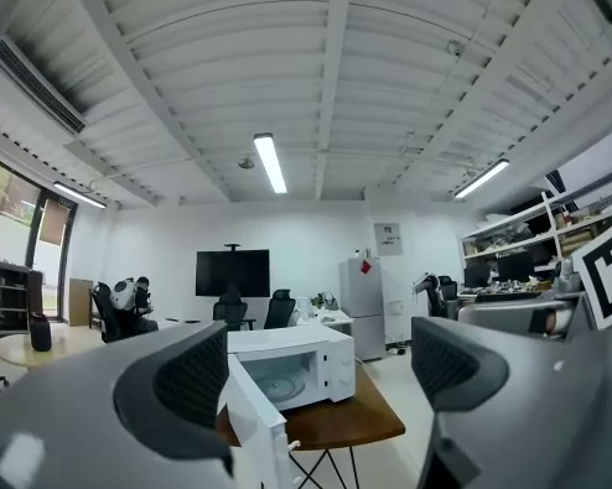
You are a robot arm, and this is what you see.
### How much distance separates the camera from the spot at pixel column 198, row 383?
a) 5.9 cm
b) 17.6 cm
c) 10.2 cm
a) 5.9 cm

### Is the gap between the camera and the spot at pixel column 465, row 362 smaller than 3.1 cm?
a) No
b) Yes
a) No

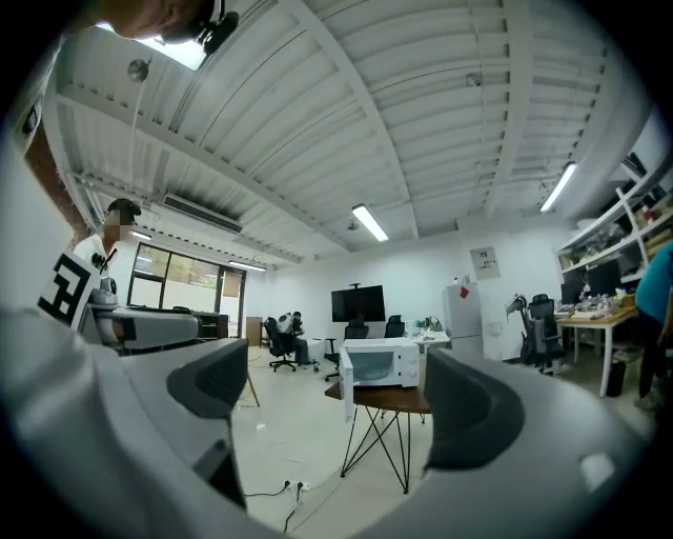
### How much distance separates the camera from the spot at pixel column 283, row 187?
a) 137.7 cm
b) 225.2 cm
b) 225.2 cm

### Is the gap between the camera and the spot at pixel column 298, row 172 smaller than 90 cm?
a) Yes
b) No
b) No

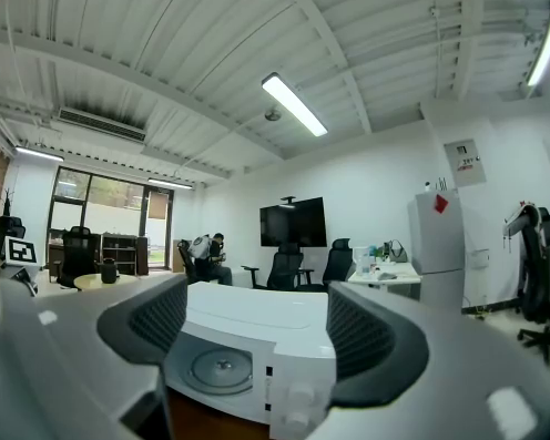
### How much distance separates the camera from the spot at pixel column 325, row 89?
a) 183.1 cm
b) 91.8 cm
a) 183.1 cm

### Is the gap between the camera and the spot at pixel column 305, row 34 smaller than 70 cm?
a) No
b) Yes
a) No

